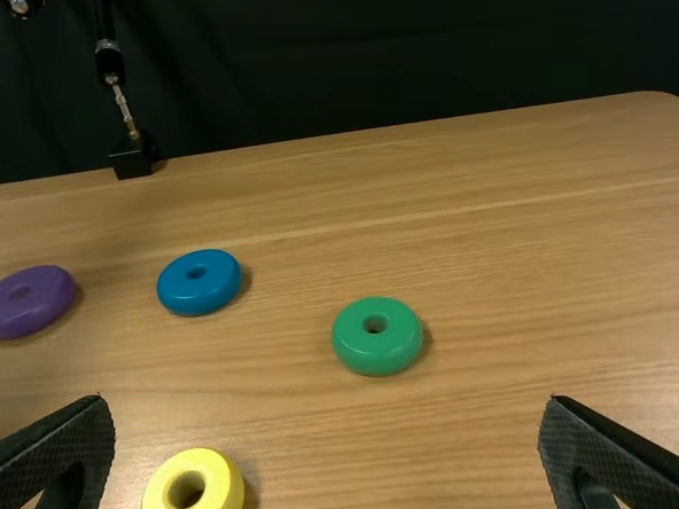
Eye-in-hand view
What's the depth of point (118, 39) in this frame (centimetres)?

The camera is 63.7 cm from point (118, 39).

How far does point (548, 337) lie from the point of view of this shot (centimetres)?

Around 28.8 cm.

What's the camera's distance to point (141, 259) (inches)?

I'd estimate 16.2 in.

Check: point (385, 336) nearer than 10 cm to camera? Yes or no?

no

